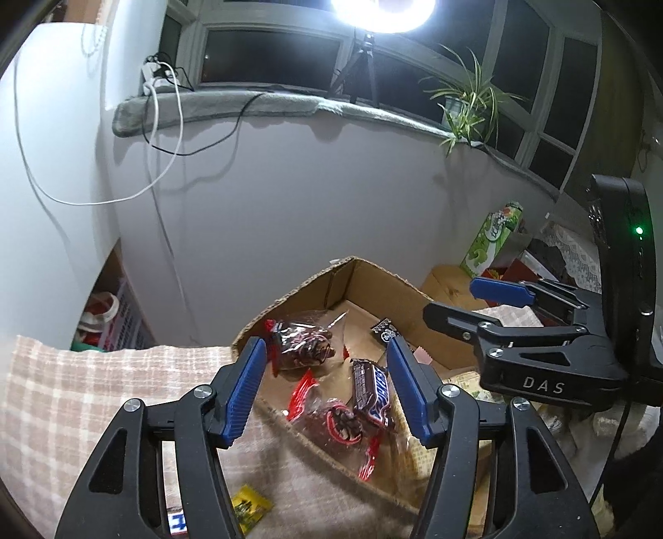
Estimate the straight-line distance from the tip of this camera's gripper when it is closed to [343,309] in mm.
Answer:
154

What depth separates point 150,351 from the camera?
194 millimetres

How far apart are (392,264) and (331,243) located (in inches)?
9.06

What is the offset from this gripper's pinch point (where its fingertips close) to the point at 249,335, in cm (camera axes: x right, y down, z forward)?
(-5.6, 0.8, 4.3)

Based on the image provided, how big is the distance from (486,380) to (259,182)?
532 mm

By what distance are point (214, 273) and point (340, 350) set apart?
0.517 metres

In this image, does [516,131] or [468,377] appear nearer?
[468,377]

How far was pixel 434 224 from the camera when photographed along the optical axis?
2.353 ft

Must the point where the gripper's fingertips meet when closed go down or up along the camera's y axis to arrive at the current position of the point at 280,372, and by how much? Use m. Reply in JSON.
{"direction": "down", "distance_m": 0.050}

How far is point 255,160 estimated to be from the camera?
1.554 ft

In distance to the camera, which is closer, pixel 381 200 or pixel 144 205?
pixel 144 205

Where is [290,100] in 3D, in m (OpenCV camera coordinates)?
(-0.071, -0.335, 0.403)

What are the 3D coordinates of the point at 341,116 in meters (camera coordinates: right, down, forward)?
(0.028, -0.326, 0.452)

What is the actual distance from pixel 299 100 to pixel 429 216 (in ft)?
1.574

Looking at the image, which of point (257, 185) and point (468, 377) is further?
point (257, 185)

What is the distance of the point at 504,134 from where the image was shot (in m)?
1.323

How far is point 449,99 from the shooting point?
20.98 inches

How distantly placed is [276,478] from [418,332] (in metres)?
0.198

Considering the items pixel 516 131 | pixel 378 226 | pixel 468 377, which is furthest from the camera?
pixel 516 131

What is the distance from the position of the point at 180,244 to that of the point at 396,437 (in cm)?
60.2

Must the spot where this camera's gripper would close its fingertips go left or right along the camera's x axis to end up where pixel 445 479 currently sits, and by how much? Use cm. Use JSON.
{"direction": "right", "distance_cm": 2.8}

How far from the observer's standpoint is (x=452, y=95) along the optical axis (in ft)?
1.697

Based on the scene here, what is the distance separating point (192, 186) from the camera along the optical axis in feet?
1.540

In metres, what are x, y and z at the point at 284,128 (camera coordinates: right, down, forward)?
(-0.086, -0.292, 0.444)

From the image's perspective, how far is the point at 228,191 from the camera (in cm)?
50.3

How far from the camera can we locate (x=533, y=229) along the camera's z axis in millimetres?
881

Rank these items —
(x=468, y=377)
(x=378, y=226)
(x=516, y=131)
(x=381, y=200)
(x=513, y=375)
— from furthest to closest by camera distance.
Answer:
(x=516, y=131)
(x=378, y=226)
(x=381, y=200)
(x=468, y=377)
(x=513, y=375)
